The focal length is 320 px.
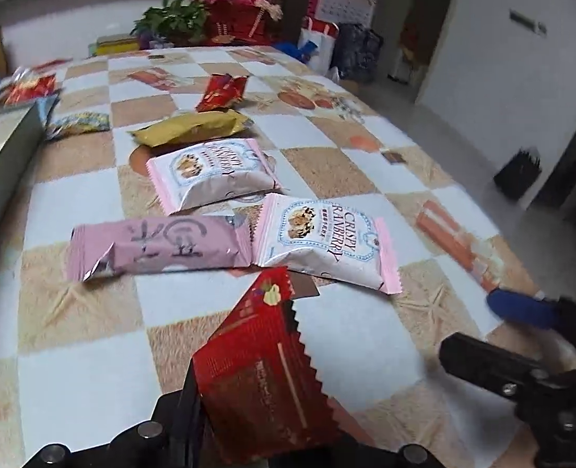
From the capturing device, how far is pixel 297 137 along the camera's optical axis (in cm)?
27.6

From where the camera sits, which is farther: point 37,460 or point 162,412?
point 162,412

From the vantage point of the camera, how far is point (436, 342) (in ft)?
0.514

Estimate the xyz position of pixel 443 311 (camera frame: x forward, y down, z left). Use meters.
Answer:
(0.175, 0.042, -0.096)

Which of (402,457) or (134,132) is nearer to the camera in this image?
(402,457)

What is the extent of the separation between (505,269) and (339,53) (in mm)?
1606

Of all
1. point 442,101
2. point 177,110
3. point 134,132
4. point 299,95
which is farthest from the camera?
point 442,101

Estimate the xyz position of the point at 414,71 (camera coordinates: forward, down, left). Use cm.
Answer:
(315.5, -188.9, -150.7)

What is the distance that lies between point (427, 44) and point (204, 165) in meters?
3.706

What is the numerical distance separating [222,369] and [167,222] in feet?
0.309

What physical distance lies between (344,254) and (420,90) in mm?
3104

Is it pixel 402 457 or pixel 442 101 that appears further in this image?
pixel 442 101

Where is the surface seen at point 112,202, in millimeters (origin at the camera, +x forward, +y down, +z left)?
(170, -22, 103)

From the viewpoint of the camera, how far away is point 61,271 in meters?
0.129

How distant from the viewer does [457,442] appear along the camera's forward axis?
0.117 metres

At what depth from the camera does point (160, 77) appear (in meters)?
0.335

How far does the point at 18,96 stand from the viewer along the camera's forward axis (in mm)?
237

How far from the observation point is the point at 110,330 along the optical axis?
0.116 meters

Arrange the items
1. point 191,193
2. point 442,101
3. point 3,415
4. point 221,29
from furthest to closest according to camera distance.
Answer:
point 442,101, point 221,29, point 191,193, point 3,415

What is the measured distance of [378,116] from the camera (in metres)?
0.371

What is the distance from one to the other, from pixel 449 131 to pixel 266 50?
7.932 feet

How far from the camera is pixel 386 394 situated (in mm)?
129

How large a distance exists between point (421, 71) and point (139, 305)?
12.831ft
